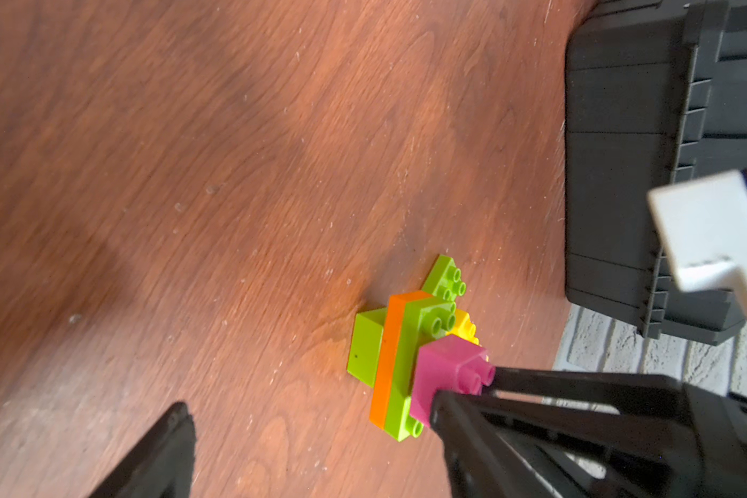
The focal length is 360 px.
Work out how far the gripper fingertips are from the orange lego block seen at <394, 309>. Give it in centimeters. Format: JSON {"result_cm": 9.6}
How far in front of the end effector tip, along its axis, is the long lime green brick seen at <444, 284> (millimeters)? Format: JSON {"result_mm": 134}
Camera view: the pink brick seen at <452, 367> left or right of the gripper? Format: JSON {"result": "right"}
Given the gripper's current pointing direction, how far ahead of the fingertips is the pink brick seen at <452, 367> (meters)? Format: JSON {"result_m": 0.055}
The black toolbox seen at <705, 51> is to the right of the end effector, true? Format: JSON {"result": true}
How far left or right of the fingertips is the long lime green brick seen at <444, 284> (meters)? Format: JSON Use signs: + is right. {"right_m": 0.085}
